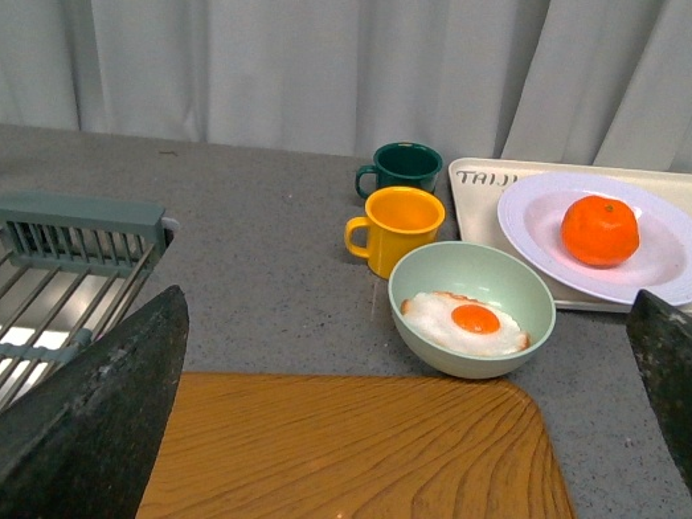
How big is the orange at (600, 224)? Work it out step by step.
Real span ≈ 7.2 cm
Edge pixels: (600, 196), (600, 266)
Span in the image = 266 - 196 = 70 px
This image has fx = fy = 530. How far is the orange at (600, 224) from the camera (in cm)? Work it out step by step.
Depth = focal length · real span / span in the image = 530 · 7.2 / 70 = 54.5 cm
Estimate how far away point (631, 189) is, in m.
0.639
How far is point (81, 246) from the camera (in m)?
0.565
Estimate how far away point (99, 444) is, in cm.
7.0
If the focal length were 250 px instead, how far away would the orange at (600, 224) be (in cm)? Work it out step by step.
Depth = focal length · real span / span in the image = 250 · 7.2 / 70 = 25.7 cm
